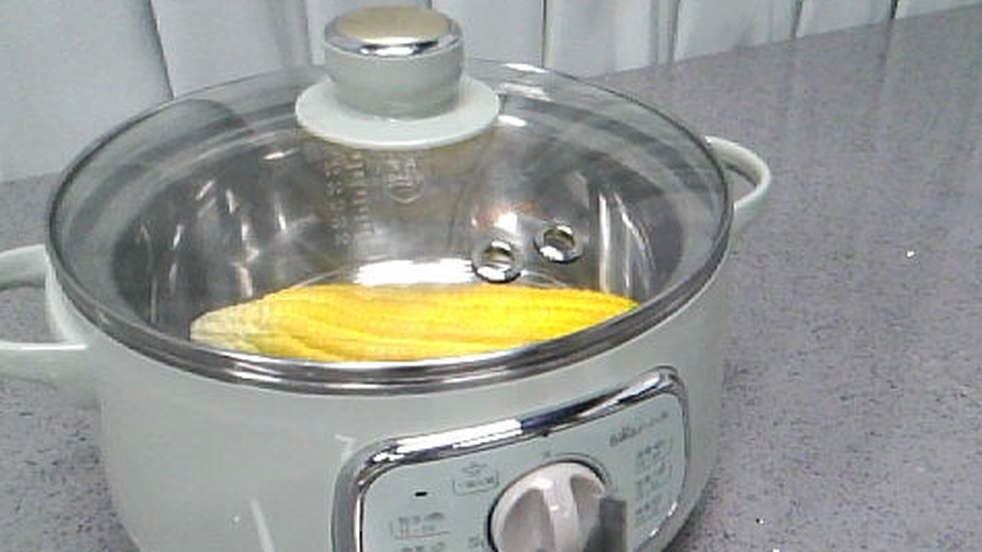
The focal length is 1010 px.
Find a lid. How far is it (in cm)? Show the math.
Pixel: (404, 164)
Opposite edges: (50, 220), (723, 176)
Span in the image = sqrt((723 - 50)**2 + (220 - 176)**2) = 674 px
Actual span ~ 23.4 cm
Depth = focal length * actual span / span in the image = 1010 * 23.4 / 674 = 35.1 cm
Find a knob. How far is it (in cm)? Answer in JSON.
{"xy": [544, 511], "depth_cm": 30.2}
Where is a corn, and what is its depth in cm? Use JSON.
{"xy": [329, 323], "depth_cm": 38.5}
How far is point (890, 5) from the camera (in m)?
0.982
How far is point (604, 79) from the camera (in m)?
0.842
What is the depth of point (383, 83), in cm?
32.9
